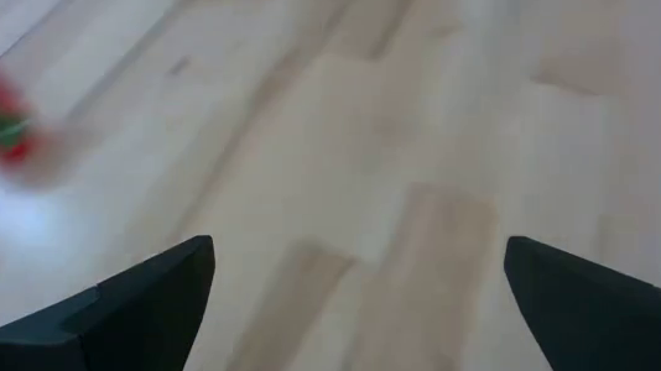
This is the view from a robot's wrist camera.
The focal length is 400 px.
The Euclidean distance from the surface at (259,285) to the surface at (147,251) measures 0.06 meters.
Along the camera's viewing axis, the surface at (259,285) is 0.18 meters out.
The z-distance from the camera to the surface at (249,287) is 0.18 meters.
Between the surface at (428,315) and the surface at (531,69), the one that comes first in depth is the surface at (428,315).
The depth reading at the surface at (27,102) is 0.26 meters.
